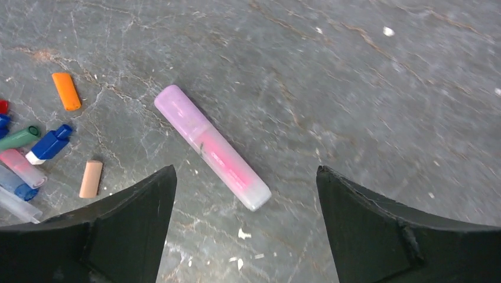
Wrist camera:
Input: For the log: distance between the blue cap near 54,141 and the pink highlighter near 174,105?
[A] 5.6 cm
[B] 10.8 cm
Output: [B] 10.8 cm
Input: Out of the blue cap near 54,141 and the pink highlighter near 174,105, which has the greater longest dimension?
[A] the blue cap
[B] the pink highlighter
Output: [B] the pink highlighter
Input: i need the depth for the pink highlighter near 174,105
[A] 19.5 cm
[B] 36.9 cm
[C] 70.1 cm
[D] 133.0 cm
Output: [A] 19.5 cm
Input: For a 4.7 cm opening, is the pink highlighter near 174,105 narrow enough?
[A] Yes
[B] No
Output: [A] Yes
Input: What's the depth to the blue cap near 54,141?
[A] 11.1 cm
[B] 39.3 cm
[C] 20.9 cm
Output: [C] 20.9 cm
